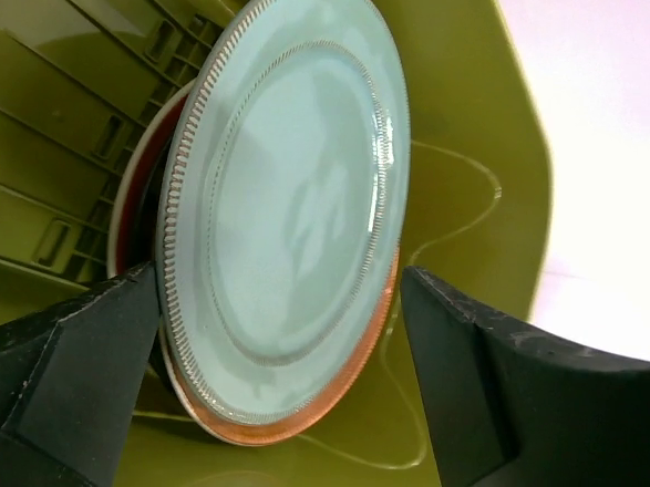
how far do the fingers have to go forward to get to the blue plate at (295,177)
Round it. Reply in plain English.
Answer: The along-axis distance from the fingertips to the blue plate at (295,177) works out to 3 in.
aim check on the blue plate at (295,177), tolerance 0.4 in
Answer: no
